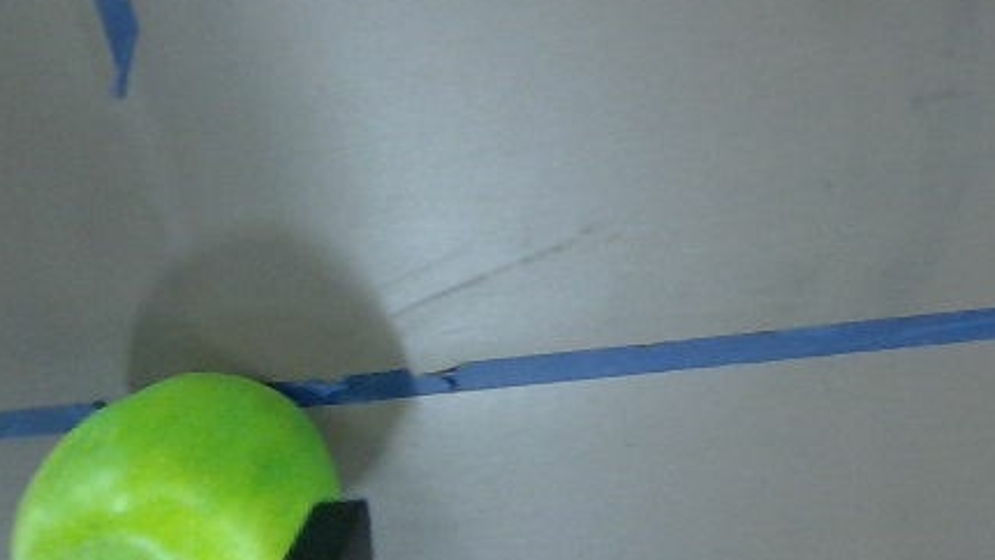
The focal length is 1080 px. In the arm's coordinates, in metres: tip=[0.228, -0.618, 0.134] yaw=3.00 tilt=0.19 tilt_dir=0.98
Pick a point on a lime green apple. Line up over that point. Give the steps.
Lime green apple: pixel (163, 512)
Going straight down, the gripper lands at: (698, 203)
Offset right in the picture ≈ -0.133 m
Offset up in the picture ≈ -0.063 m
Picture right, in the arm's axes = (cos(yaw), sin(yaw)) = (cos(3.00), sin(3.00)) = (-0.990, 0.141)
Picture up, in the arm's axes = (-sin(yaw), cos(yaw)) = (-0.141, -0.990)
Move = offset right × picture right + offset up × picture up = -0.133 × (-0.990, 0.141) + (-0.063) × (-0.141, -0.990) = (0.141, 0.044) m
Target = tip + move = (0.228, -0.618) + (0.141, 0.044) = (0.369, -0.574) m
Length of the move = √(0.141² + 0.044²) = 0.148 m
Lined up to begin with (within 0.02 m)? 0.148 ≥ 0.02, so no
